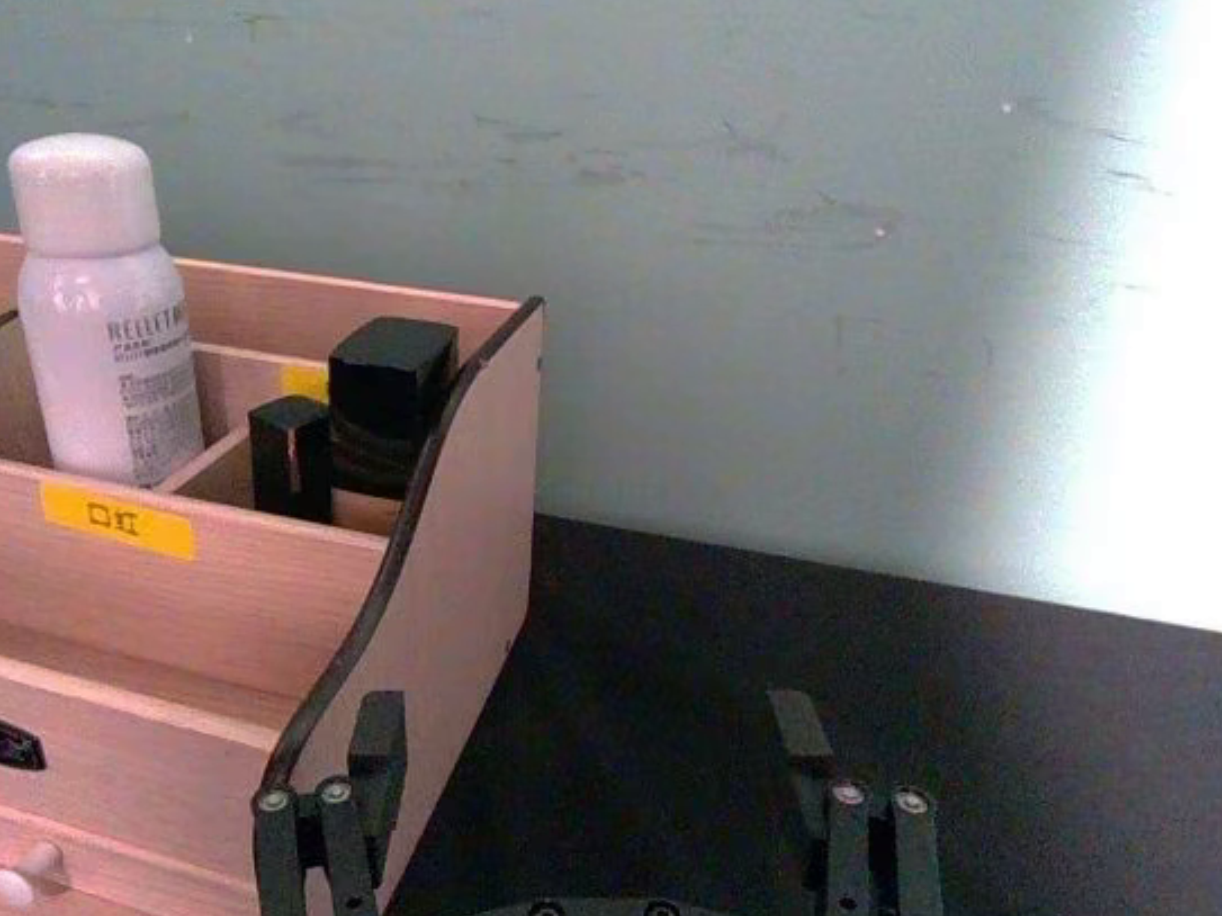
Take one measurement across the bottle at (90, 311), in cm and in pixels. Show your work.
True size: about 4.3 cm
Edges: (23, 321), (183, 299)
Size in the image = sqrt((183 - 23)^2 + (321 - 299)^2) = 162 px
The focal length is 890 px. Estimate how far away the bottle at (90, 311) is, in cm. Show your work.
Depth = focal length * true size / size in the image = 890 * 4.3 / 162 = 23.6 cm
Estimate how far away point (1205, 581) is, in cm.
39.2
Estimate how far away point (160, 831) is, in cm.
20.8
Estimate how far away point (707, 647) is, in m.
0.358
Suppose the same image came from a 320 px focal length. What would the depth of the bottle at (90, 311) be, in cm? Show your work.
Depth = focal length * true size / size in the image = 320 * 4.3 / 162 = 8.5 cm
